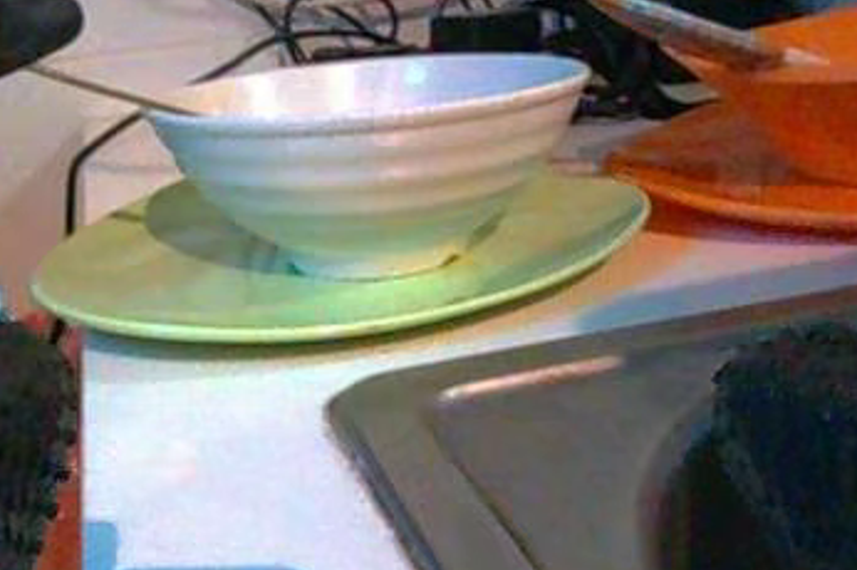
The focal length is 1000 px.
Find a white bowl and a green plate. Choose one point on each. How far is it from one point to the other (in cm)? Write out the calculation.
White bowl: at (372, 162), depth ~ 30.3 cm
Green plate: at (164, 268), depth ~ 38.4 cm
Gap across the image ~ 8.3 cm
Depth gap = 38.4 - 30.3 = 8.1 cm
Total distance = sqrt(gap across the image**2 + depth gap**2) = sqrt(8.3**2 + 8.1**2) = 11.6 cm
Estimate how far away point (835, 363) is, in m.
0.089
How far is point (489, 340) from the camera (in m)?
0.304
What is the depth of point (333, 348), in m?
0.308
